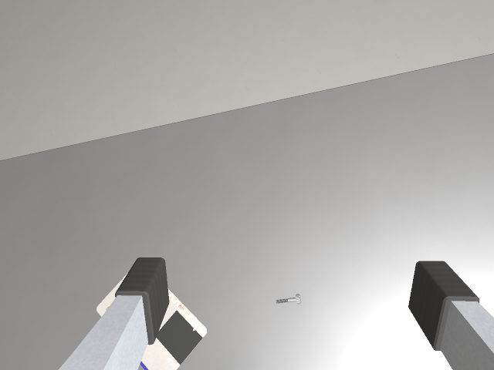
Query: is the bolt on the gripper's right side
Result: Yes.
Query: How big is the sideways gap from the hand to pixel (x=358, y=112), and which way? No need to be exact.
Result: Right by 8 cm.
Query: Estimate the straight-line distance from the gripper tips to pixel (x=24, y=285). No need to be exact.
Result: 29 cm.
Query: What's the straight-line gap from fingertip to pixel (x=72, y=256)? No need to be exact.
Result: 26 cm.
Query: What's the z-distance of the bolt from the camera? No need to be exact.
Result: 26 cm.
Query: Is pixel (x=358, y=112) still farther away than 40 cm along the line the tool tip is pointing?
Result: No.
Query: Looking at the wrist camera feed, what's the up/down separation between the bolt and the gripper's pointing line? No need to be exact.
Result: Down by 9 cm.
